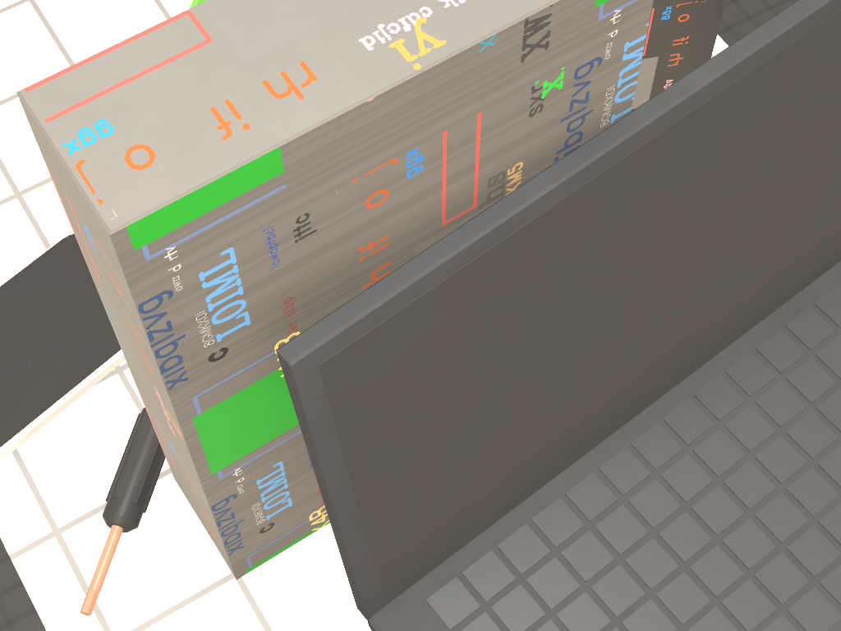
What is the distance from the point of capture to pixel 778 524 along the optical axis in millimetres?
594

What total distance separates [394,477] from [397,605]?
0.298ft

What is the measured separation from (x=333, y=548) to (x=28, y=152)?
0.264 m

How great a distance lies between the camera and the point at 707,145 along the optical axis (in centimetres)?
50.3

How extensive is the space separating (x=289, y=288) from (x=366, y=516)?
119mm

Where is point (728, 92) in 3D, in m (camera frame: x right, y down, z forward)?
(0.107, -0.078, 0.488)

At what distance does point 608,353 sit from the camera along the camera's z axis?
561 mm

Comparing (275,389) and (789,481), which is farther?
(789,481)

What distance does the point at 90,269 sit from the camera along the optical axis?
457mm

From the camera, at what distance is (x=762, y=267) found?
60.4 centimetres

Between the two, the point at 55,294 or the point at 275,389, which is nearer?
the point at 275,389

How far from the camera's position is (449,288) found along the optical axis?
45.3 cm

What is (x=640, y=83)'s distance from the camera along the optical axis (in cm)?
55.7

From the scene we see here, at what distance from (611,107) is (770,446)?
21.3 cm

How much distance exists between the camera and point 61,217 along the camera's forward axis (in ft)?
2.258

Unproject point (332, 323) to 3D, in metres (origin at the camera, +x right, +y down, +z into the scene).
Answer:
(-0.027, 0.002, 0.431)

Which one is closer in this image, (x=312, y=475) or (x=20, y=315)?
(x=312, y=475)

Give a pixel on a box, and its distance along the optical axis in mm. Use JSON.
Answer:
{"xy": [299, 195], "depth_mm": 397}
